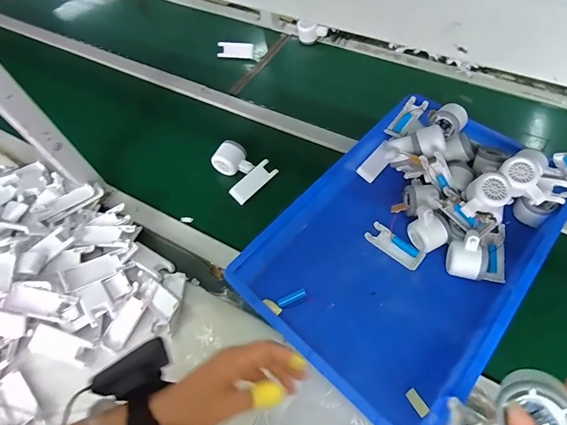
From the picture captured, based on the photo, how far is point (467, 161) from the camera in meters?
0.669

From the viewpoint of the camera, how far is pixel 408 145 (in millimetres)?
665

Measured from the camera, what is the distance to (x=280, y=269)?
0.648 m

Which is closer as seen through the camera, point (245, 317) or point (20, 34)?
point (245, 317)

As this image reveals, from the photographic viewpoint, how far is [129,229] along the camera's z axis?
2.173 ft

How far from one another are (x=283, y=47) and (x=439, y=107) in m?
0.485

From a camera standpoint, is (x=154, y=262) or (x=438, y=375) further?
(x=154, y=262)

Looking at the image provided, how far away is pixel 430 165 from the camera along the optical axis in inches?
24.74

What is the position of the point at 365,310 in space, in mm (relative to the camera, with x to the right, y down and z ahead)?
(139, 162, 601)

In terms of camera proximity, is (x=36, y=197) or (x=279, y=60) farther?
(x=279, y=60)

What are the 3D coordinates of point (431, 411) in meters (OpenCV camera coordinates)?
(0.206, 0.272, 0.500)

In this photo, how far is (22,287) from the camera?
2.010 feet

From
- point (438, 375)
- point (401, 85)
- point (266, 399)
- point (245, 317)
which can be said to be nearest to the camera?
point (266, 399)

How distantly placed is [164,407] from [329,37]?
0.935m

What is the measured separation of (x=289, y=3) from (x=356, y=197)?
52.9 cm

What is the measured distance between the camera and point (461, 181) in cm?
62.7

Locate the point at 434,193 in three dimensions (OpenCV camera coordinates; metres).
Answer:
(0.269, -0.035, 0.616)

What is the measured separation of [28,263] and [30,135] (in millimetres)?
211

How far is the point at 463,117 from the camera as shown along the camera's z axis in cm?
65.7

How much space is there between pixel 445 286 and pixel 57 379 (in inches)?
24.46

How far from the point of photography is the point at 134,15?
4.512ft

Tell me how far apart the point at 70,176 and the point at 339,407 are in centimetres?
62.6

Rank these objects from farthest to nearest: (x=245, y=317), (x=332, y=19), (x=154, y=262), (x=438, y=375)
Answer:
(x=154, y=262), (x=245, y=317), (x=438, y=375), (x=332, y=19)
